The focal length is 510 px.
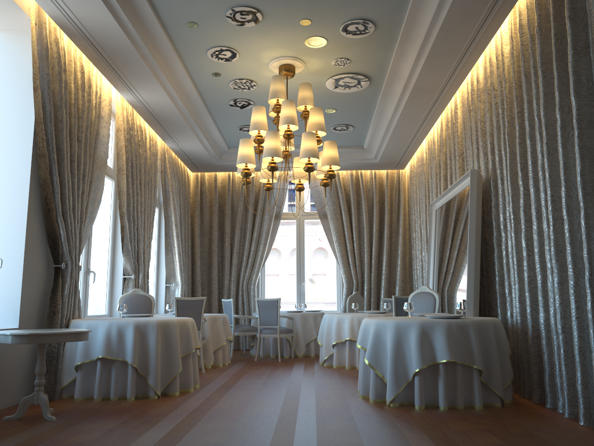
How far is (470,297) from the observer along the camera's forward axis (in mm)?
6098

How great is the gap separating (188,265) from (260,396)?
6.05 m

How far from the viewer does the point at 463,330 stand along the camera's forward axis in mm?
5017

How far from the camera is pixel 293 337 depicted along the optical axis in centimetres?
955

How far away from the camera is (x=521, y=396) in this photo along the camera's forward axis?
544 centimetres

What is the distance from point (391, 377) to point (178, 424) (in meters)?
2.06

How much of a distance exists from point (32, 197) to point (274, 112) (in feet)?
10.3

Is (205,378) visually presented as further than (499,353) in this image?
Yes

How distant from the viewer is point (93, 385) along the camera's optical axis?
219 inches

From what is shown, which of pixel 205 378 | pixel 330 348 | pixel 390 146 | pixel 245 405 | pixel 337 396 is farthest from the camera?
pixel 390 146

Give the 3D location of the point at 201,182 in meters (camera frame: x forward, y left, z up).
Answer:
(12.16, 2.26, 0.95)

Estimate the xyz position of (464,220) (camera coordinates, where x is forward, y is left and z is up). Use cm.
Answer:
(676, -220, 3)

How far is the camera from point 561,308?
181 inches

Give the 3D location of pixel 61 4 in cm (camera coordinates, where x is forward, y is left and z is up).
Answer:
(532, 243, 225)

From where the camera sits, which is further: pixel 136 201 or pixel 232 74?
pixel 136 201

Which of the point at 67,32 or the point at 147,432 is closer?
the point at 147,432

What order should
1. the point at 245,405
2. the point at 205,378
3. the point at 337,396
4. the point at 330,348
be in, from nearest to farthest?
1. the point at 245,405
2. the point at 337,396
3. the point at 205,378
4. the point at 330,348

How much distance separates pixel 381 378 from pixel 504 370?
1.23m

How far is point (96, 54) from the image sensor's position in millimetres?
6358

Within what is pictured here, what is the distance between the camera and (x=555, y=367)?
15.6ft

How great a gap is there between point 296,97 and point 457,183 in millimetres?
2989

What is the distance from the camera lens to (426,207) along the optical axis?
10.2m

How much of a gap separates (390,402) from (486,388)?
37.7 inches
